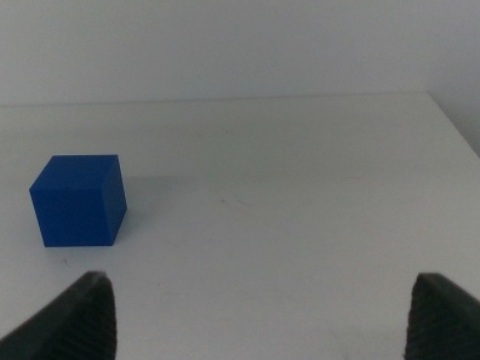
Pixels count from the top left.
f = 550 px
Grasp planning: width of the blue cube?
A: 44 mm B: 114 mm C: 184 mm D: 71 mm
D

